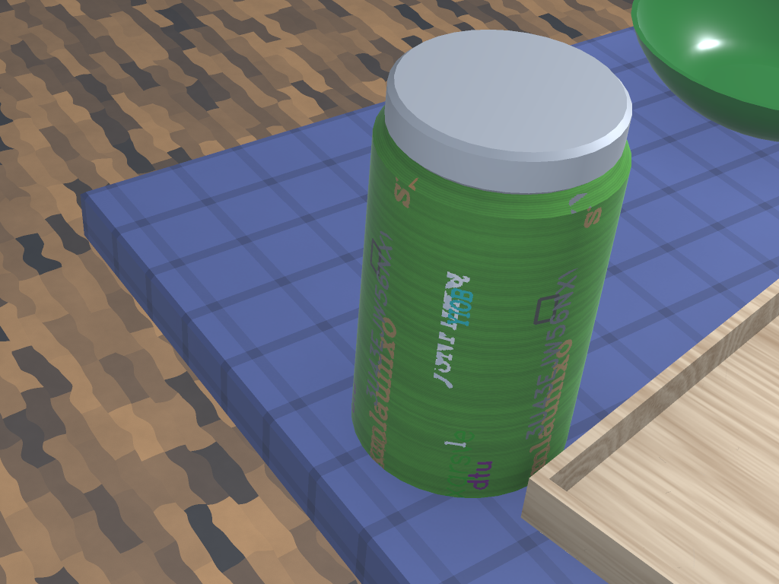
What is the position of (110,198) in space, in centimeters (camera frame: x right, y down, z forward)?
(-12.8, -4.3, 58.4)

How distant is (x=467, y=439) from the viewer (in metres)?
0.435

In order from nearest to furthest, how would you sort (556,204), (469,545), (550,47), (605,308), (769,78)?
(556,204)
(550,47)
(469,545)
(605,308)
(769,78)

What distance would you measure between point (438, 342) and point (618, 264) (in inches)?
7.40

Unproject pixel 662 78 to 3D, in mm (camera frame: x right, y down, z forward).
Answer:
(140, -109, 654)

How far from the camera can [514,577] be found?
436 mm

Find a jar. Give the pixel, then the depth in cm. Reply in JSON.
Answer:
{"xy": [484, 256], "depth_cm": 38.4}

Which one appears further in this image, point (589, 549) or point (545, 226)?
point (589, 549)

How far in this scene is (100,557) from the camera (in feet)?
4.272

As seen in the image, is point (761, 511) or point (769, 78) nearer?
point (761, 511)

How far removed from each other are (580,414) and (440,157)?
0.165 meters

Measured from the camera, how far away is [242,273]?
55.0 centimetres

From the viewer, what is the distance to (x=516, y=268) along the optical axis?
387 mm

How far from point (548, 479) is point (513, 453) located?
0.015m

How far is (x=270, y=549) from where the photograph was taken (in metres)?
1.326

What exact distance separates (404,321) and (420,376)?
21mm

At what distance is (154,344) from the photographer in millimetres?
1550

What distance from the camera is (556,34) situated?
222.9cm
